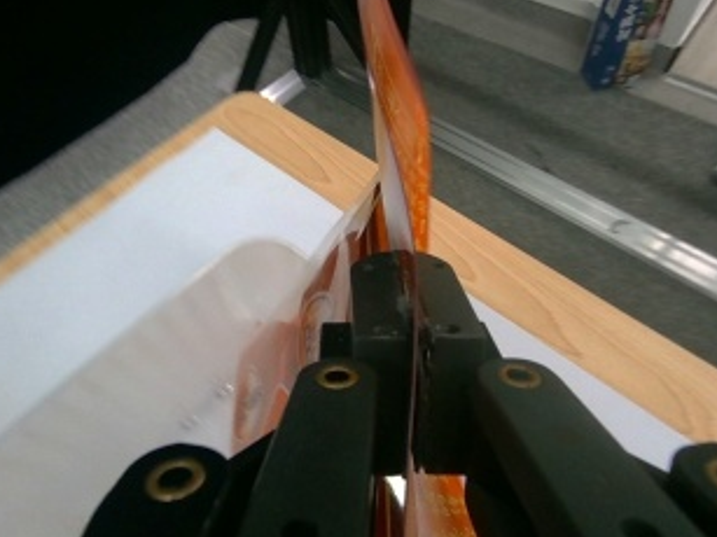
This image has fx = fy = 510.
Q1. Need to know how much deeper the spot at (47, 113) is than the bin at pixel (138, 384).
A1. About 874 millimeters

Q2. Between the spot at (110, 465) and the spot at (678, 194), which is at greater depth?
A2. The spot at (678, 194)

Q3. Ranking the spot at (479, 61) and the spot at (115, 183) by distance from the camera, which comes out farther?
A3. The spot at (479, 61)

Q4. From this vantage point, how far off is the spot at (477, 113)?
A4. About 1345 millimeters

